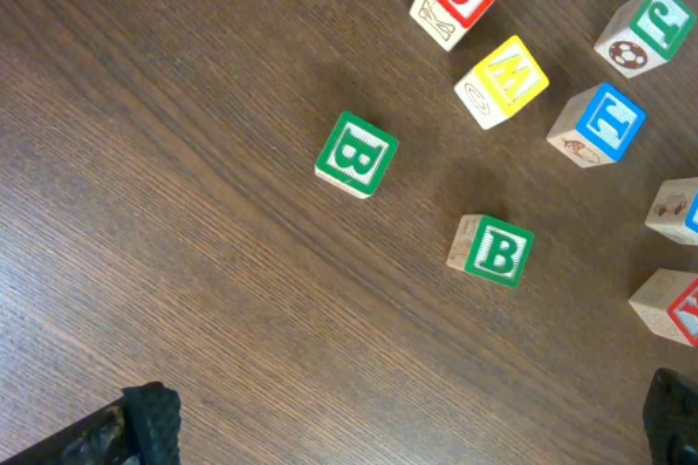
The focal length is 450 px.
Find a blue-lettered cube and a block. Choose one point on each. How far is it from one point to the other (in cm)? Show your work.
Blue-lettered cube: at (599, 122), depth: about 22.5 cm
Block: at (505, 81), depth: about 21.6 cm
Offset across the image: about 5.3 cm
Depth offset = 22.5 - 21.6 = 0.9 cm
Straight-line distance = sqrt(offset across the image^2 + depth offset^2) = sqrt(5.3^2 + 0.9^2) = 5.4 cm
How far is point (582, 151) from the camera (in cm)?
23.9
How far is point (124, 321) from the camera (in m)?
0.220
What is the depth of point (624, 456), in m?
0.275
